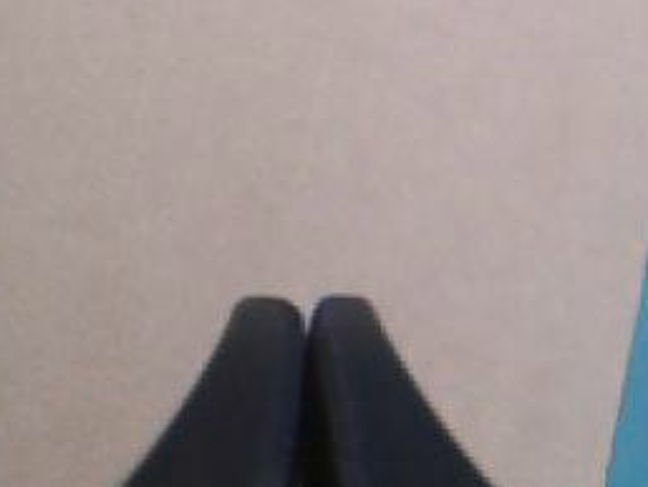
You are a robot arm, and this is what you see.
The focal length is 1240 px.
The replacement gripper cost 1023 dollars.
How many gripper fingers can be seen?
Two

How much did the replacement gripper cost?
1023 dollars

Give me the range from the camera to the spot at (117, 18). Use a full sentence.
Relative to the camera, the spot at (117, 18) sits at a depth of 324 mm.

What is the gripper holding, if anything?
Nothing visible

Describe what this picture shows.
Two dark gripper fingers point up from the bottom edge over a plain beige surface, with a strip of blue at the lower right.

